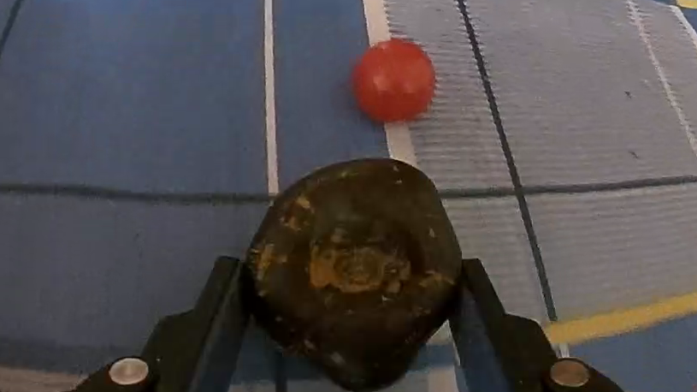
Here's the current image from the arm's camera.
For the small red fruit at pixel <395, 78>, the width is 2.5 centimeters.
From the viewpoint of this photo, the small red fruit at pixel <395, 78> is 15.2 centimeters away.
